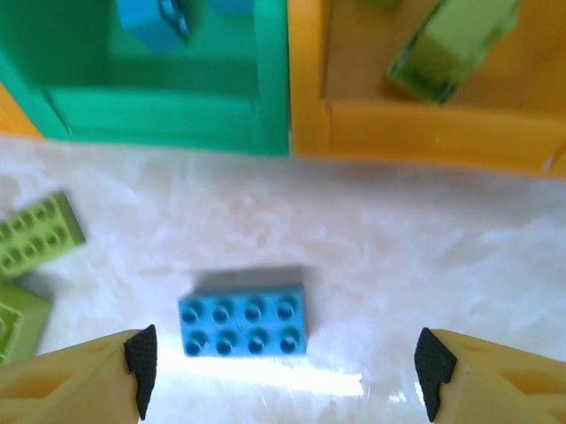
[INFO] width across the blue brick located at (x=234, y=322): 3 cm.
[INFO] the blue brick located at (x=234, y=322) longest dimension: 6 cm.
